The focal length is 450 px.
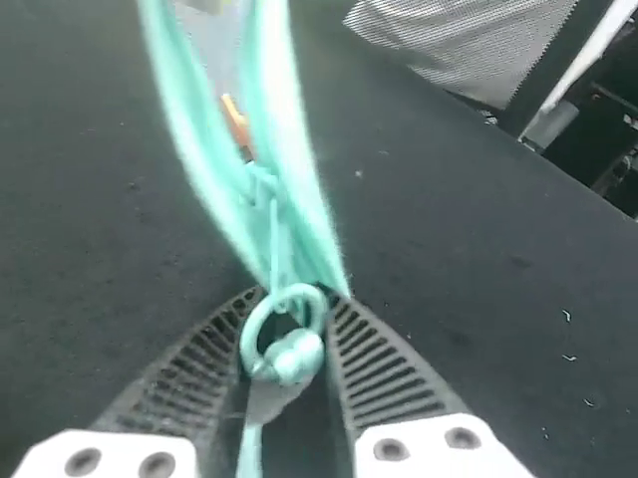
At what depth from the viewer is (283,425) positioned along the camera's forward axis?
0.733 ft

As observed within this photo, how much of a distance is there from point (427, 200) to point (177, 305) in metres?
0.209

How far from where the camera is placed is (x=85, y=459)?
0.074 meters

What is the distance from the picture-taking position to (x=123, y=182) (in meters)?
0.304

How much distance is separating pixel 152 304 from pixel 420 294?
6.56 inches

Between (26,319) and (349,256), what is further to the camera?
(349,256)

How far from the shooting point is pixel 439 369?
0.265m

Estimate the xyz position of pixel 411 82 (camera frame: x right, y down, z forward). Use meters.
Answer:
(0.103, -0.159, 0.479)

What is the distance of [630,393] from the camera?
0.285 metres

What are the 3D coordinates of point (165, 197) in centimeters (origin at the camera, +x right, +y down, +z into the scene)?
(-9.9, -2.3, 30.4)

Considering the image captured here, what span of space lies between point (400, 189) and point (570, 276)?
143mm

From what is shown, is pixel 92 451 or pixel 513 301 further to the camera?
pixel 513 301

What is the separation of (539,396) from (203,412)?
9.74 inches

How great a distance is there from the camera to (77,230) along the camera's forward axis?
10.75 inches

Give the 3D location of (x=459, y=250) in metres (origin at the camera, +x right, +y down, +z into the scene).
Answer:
(0.107, 0.013, 0.333)

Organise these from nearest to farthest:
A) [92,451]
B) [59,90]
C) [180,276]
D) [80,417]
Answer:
[92,451] → [80,417] → [180,276] → [59,90]

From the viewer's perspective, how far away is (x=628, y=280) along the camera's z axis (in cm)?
35.3

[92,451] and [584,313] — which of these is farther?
[584,313]

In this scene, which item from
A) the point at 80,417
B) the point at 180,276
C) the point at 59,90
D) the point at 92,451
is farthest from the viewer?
the point at 59,90

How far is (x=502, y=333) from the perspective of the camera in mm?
293

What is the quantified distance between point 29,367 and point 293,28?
1.380ft

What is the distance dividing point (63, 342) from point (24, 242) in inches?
2.80

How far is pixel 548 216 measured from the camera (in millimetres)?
382
